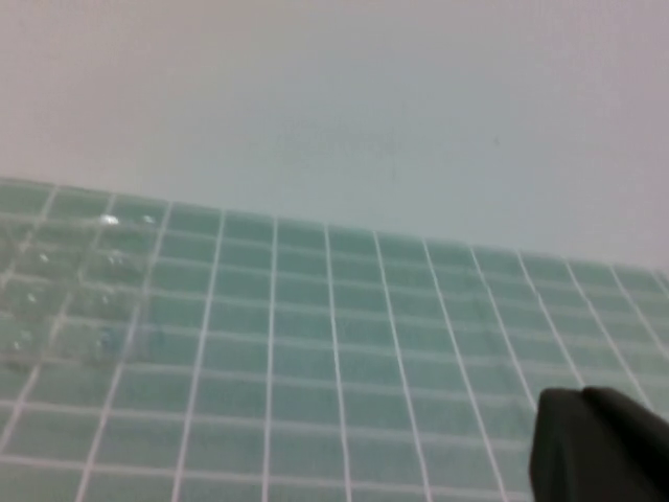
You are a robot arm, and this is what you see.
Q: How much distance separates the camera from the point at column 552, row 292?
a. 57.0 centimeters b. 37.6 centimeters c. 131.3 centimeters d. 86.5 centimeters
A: a. 57.0 centimeters
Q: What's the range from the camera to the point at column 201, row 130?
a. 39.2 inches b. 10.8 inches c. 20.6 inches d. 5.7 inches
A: c. 20.6 inches
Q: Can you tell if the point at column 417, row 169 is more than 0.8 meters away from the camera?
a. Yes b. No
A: b. No
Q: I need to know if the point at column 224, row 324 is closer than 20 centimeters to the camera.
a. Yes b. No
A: b. No
